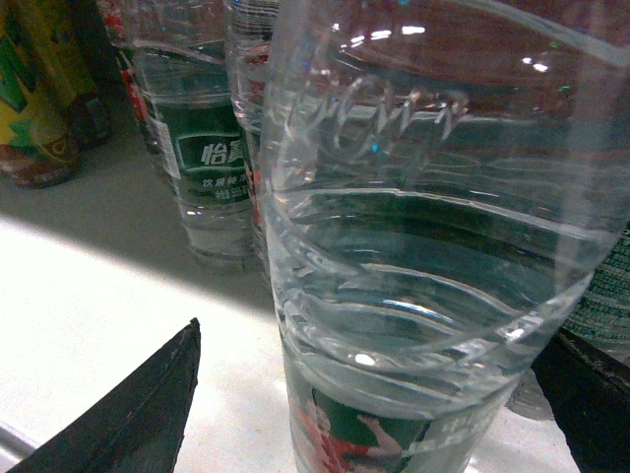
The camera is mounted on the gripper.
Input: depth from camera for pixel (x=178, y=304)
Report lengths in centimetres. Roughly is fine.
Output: 24
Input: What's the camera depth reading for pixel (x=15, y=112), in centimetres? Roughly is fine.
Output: 30
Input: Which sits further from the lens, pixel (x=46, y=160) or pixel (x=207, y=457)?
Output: pixel (x=46, y=160)
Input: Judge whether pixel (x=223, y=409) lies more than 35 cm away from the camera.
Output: no
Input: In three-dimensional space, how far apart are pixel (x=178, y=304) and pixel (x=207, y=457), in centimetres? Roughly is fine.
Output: 10
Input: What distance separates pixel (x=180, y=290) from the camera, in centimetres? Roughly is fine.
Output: 25
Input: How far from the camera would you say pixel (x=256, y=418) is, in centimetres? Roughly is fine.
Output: 19
